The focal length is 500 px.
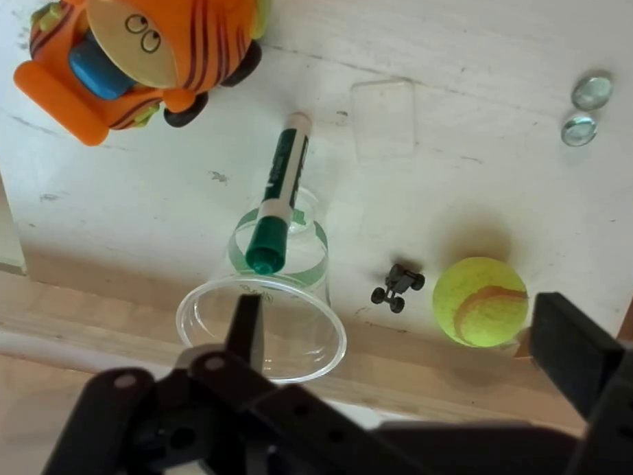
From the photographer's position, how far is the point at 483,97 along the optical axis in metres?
0.283

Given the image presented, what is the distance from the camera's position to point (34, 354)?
38.2cm

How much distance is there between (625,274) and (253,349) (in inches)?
13.25

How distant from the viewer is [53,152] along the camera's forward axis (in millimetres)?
338

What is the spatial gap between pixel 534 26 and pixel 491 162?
8.2 centimetres

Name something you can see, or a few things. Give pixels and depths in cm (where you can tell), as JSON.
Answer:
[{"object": "tiny dark toy car", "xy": [396, 287], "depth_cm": 37.9}, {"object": "ball", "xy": [480, 301], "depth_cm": 32.6}, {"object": "green-capped marker", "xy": [279, 192], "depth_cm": 24.8}, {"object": "cup", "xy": [303, 336]}]

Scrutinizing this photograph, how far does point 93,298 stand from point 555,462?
0.423 metres

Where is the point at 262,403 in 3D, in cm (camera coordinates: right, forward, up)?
(-1.0, 9.3, -3.1)

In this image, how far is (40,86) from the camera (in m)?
0.234

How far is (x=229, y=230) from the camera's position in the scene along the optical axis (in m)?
0.372

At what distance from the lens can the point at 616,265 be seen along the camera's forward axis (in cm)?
36.1

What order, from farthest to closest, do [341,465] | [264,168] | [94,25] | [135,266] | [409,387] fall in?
[409,387], [135,266], [264,168], [94,25], [341,465]

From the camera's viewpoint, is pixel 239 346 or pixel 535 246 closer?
pixel 239 346

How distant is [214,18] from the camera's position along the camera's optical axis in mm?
216

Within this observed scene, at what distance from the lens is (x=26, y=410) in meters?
0.363

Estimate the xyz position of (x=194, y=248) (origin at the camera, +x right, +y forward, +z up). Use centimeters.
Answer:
(-9.5, 39.0, -0.9)

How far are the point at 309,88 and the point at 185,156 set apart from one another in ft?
0.319

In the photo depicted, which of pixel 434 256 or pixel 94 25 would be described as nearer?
pixel 94 25
